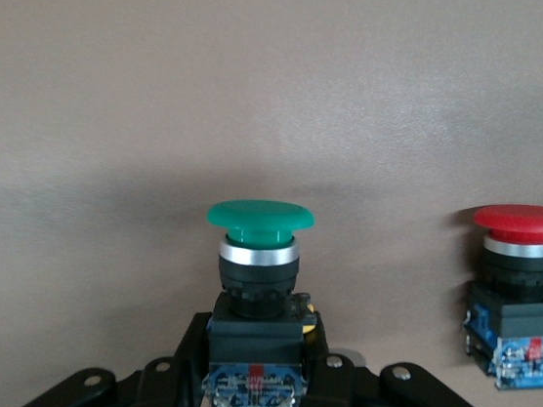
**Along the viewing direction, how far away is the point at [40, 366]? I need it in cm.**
19.3

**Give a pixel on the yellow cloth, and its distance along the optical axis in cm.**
not in this picture

